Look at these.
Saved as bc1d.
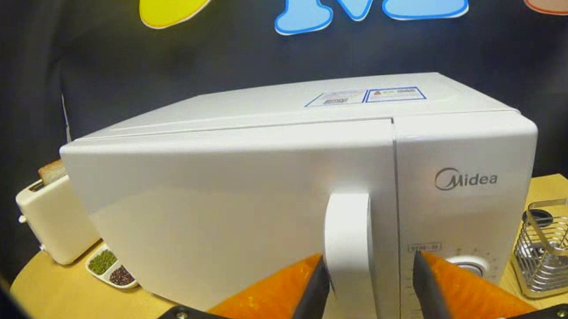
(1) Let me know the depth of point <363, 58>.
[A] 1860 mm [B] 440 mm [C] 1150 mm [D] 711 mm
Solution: B
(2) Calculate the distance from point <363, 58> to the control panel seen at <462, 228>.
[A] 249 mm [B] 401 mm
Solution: B
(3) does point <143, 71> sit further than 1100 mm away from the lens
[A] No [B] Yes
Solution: A
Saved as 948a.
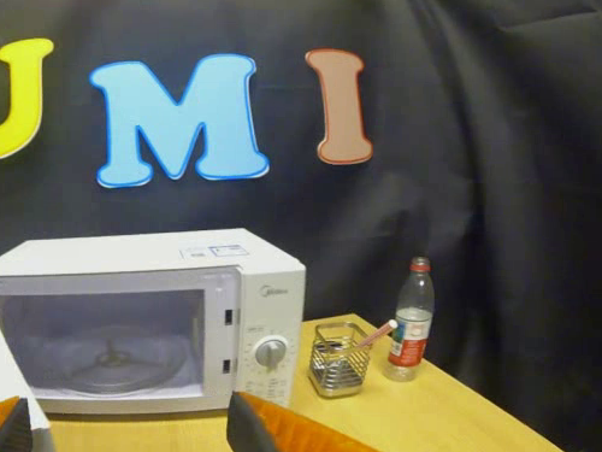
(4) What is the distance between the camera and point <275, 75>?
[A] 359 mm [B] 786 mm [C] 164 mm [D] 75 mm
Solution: B
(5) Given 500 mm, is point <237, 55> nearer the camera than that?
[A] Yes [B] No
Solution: B
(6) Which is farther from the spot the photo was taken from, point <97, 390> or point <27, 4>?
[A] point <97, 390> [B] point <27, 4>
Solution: B
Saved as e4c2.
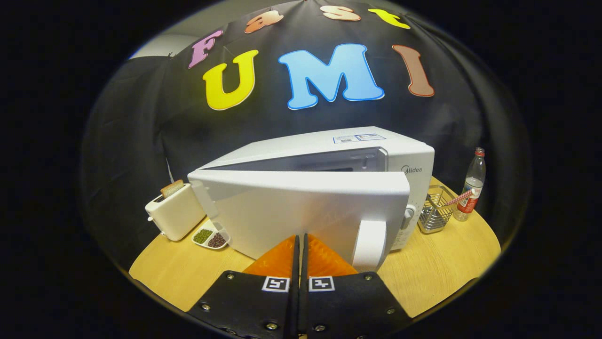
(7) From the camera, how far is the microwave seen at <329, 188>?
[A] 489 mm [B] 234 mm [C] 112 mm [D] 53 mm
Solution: C
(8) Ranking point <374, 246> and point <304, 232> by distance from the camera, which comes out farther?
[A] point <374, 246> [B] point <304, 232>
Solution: B
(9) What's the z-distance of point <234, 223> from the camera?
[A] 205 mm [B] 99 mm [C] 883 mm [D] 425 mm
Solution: A
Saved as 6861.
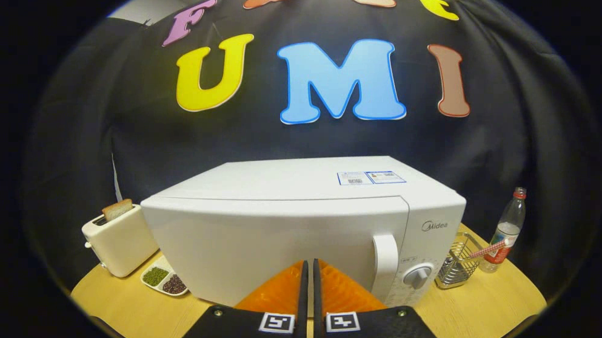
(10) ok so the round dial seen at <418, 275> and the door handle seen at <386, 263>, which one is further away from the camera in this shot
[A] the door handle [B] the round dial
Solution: B
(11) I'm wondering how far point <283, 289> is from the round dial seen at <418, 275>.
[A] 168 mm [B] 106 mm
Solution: A
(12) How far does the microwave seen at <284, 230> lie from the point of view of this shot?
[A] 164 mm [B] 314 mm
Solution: A
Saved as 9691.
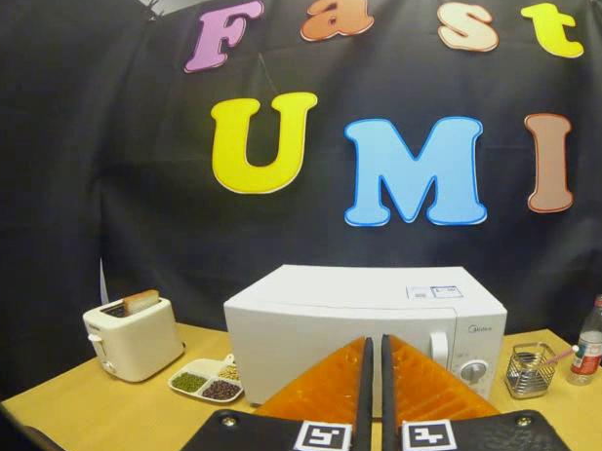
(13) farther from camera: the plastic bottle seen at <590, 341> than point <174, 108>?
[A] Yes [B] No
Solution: B
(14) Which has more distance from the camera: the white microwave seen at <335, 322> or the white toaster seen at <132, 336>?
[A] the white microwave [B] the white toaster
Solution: B
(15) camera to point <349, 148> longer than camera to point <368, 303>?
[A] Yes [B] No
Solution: A
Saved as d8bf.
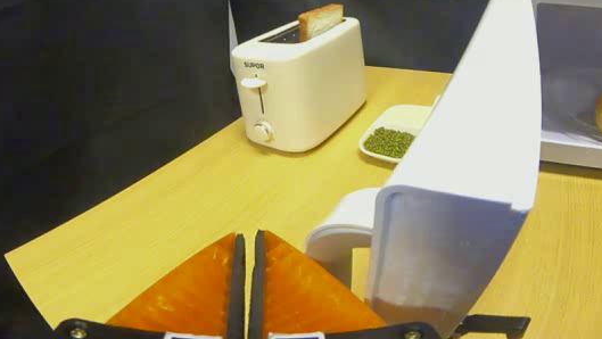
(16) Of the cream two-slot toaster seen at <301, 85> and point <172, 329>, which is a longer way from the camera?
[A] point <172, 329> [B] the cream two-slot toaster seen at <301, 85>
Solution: B
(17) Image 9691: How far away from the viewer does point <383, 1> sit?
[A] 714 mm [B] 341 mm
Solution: A
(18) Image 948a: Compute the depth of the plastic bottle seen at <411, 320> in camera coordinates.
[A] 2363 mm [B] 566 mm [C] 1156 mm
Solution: B
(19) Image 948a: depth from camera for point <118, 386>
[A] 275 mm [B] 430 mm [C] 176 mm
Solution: B
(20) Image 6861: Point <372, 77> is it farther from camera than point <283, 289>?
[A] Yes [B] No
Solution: A
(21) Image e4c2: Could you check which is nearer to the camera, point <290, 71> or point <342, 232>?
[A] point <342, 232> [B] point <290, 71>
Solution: A
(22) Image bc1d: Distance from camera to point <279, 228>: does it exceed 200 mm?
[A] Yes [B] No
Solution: B
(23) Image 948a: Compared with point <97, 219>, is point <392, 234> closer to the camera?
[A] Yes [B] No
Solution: B
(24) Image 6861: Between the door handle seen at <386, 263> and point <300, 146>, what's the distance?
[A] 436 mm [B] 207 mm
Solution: A
